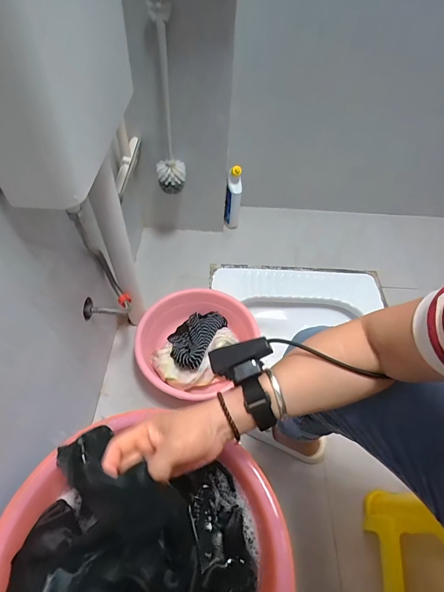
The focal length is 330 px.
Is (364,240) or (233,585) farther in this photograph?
(364,240)

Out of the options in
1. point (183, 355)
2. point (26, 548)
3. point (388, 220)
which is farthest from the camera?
point (388, 220)

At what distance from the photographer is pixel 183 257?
109.7cm

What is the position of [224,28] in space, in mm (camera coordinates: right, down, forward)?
(5, -544, 676)

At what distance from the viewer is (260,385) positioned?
0.359 meters

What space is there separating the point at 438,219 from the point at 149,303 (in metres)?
1.146

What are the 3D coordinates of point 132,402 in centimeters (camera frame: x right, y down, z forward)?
(-20.9, 24.7, 77.6)

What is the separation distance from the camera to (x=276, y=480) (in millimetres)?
727

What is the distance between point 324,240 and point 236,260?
37.7 cm

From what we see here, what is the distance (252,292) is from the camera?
1.095m

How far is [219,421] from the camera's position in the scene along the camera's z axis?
0.347 metres

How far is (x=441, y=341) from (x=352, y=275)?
82.4 centimetres

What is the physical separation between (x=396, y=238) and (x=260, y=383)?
1232mm

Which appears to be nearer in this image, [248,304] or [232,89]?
[232,89]

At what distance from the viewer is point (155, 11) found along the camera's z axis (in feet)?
2.197

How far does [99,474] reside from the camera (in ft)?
0.948

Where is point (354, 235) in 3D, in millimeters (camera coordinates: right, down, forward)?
(532, -244, 1338)

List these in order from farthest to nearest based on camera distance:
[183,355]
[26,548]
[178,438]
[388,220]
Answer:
[388,220] → [183,355] → [26,548] → [178,438]

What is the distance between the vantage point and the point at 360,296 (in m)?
1.052

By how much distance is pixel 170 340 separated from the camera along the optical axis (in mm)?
851

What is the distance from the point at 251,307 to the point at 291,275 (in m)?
0.168

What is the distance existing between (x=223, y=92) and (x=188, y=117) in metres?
0.151

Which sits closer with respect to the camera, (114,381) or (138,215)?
(114,381)
